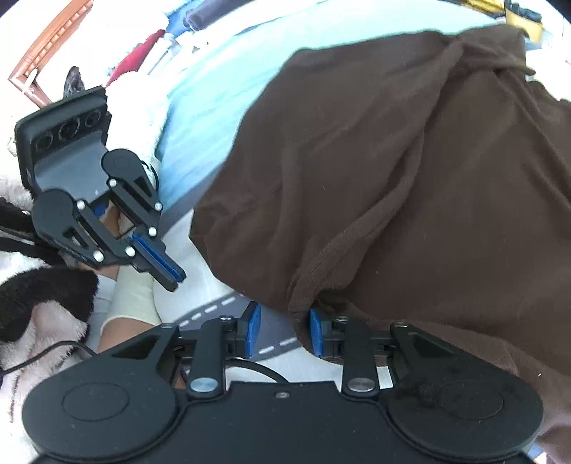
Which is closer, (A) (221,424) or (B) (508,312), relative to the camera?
(A) (221,424)

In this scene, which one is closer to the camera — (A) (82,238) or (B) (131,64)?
(A) (82,238)

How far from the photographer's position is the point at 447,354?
0.07 m

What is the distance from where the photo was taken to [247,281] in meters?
0.18

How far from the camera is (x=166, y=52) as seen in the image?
49.5 centimetres

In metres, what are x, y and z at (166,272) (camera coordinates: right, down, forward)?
(-0.078, 0.016, 0.168)

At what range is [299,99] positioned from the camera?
20.8cm

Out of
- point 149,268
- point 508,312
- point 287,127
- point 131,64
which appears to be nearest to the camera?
point 508,312

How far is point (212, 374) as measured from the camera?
2.45 inches

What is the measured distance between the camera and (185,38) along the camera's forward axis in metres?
0.59

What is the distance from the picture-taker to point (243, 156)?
22.4cm

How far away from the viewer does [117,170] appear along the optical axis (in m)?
0.17

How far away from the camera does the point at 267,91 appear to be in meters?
0.23

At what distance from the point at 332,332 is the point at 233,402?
0.05m

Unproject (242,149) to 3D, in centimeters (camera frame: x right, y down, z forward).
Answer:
(-3.6, -8.9, 22.6)

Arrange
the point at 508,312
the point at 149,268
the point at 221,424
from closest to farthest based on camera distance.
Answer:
the point at 221,424, the point at 508,312, the point at 149,268

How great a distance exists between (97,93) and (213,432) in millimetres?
247

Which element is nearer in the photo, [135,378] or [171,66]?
[135,378]

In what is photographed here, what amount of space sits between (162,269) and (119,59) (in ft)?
3.23

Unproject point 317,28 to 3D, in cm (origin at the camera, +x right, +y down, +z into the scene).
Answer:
(6.5, -41.4, 37.1)

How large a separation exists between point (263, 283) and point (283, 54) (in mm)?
385

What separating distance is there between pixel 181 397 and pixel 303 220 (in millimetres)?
148

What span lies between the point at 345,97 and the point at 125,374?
228mm
